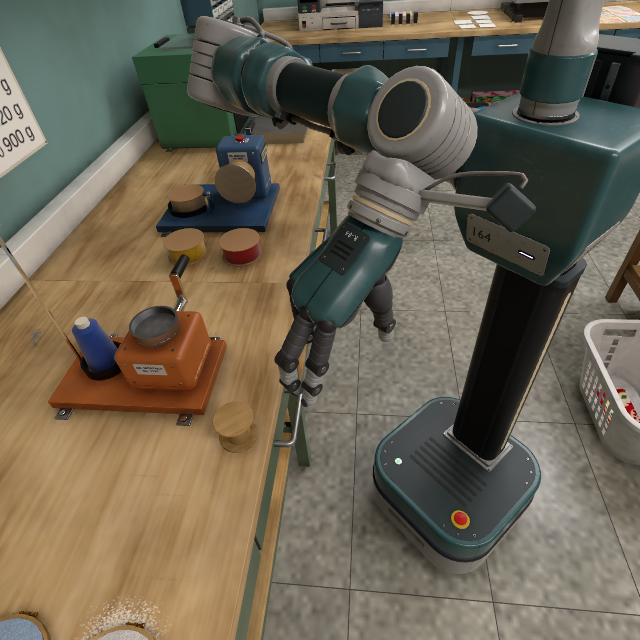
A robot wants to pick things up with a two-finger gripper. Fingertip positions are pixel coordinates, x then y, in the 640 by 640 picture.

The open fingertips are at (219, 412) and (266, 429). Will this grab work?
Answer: Yes

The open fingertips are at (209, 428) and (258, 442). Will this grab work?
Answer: Yes

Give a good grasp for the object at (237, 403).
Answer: [[211, 439], [261, 419]]

